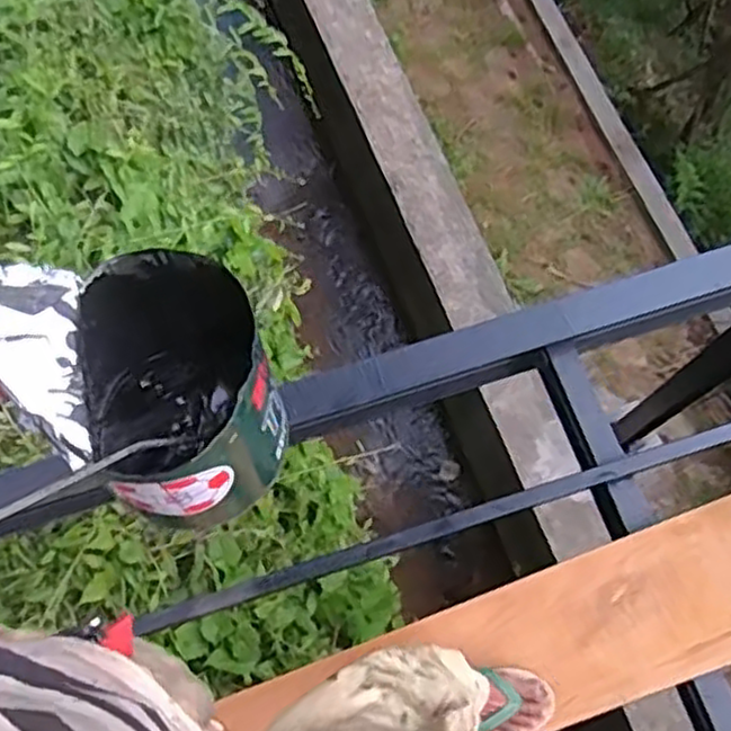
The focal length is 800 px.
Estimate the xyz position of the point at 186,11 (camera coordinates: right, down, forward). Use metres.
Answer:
(-0.556, -1.097, 2.426)

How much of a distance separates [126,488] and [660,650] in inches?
39.16

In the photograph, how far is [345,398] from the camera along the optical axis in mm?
1431

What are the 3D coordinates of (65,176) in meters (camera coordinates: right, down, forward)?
(-0.702, -0.444, 1.831)

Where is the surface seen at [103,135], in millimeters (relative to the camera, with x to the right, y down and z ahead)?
(-646, -565, 1923)

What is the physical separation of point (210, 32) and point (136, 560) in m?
1.672

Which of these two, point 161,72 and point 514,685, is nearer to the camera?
point 514,685

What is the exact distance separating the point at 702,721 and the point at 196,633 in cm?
91.9

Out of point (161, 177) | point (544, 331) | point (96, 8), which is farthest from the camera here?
point (96, 8)

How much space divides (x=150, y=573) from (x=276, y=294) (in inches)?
32.32

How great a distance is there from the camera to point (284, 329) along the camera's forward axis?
83.52 inches

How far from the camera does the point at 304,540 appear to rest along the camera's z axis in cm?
183.5

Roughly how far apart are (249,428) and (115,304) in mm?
172

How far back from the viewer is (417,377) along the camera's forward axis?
1.467 metres

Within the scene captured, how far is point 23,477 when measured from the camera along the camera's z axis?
1.372 m

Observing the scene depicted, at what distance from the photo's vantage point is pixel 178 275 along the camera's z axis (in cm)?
70.2

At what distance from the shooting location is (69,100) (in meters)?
1.923

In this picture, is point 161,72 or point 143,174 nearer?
point 143,174

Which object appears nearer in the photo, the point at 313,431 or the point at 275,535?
the point at 313,431

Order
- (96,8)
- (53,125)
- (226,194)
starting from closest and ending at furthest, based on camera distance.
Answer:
1. (53,125)
2. (96,8)
3. (226,194)

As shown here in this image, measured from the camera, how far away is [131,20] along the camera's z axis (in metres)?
2.269

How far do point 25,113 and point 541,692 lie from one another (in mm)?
1537

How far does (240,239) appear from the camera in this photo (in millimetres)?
2163
